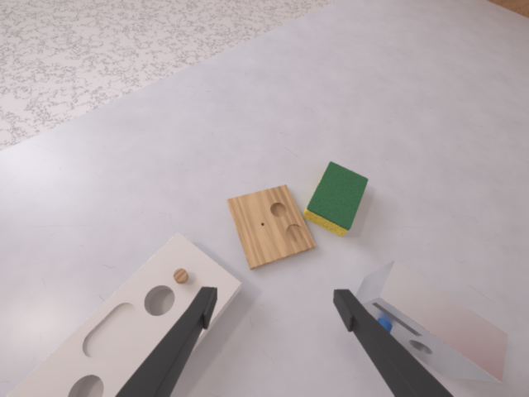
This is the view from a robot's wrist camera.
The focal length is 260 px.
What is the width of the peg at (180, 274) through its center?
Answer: about 1.5 centimeters
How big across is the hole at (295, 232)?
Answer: about 2.9 centimeters
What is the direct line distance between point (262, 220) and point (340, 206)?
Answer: about 12.1 centimeters
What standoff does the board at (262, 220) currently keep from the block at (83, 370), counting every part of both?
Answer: about 2.8 centimeters
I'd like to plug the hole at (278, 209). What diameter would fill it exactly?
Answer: about 2.6 centimeters
